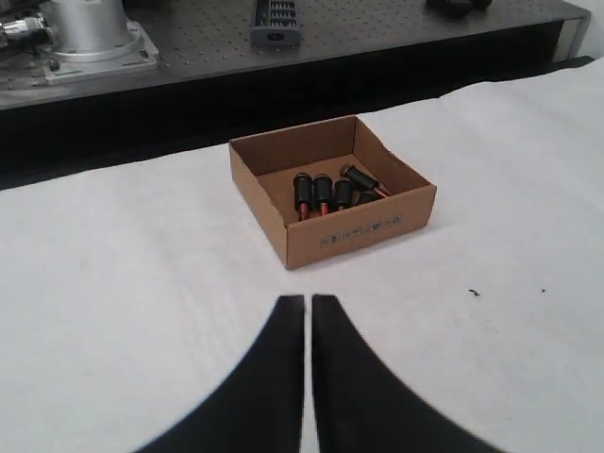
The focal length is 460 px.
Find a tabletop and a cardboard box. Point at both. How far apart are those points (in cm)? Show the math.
Tabletop: at (124, 283), depth ≈ 38.3 cm
Cardboard box: at (351, 231), depth ≈ 39.7 cm
Difference across the image ≈ 19.2 cm
Depth difference = 39.7 - 38.3 = 1.4 cm
Distance = √(difference across the image² + depth difference²) = √(19.2² + 1.4²) = 19.3 cm
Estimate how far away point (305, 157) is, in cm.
51.3
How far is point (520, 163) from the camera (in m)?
0.528
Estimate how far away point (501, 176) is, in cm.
51.0
